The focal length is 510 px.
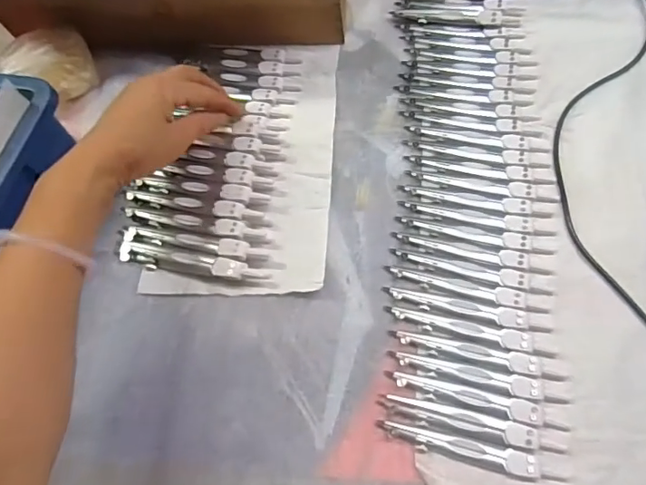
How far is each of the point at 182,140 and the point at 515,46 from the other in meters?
0.334

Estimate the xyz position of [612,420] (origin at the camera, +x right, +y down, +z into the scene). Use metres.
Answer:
(0.207, 0.126, 0.359)

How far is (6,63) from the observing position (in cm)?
48.6

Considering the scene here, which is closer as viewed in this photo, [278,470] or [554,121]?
[278,470]

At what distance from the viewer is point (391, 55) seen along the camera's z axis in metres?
0.497

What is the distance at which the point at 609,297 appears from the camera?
38.5 cm

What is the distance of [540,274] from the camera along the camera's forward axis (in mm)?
401

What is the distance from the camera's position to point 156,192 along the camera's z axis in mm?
465

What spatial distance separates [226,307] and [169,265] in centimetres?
6.2

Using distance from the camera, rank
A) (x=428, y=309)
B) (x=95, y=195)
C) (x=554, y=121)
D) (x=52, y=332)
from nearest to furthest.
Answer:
(x=52, y=332)
(x=95, y=195)
(x=428, y=309)
(x=554, y=121)

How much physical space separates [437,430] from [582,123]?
0.296 meters

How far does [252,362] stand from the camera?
406 mm

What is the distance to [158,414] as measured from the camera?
399mm

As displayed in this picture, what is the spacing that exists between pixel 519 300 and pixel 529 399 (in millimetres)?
71

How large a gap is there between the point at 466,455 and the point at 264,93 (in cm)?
35.4

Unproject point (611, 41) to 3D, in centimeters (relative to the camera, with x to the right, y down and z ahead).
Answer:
(28.9, -20.1, 46.3)

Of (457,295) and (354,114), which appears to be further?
(354,114)

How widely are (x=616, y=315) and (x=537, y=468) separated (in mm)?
129

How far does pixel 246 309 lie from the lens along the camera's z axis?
1.376 feet

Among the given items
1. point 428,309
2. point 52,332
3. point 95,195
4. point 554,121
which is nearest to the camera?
point 52,332

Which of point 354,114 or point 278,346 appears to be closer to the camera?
point 278,346

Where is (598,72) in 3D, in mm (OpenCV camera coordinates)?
(267, -165, 452)

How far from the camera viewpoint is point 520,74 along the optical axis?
1.533ft
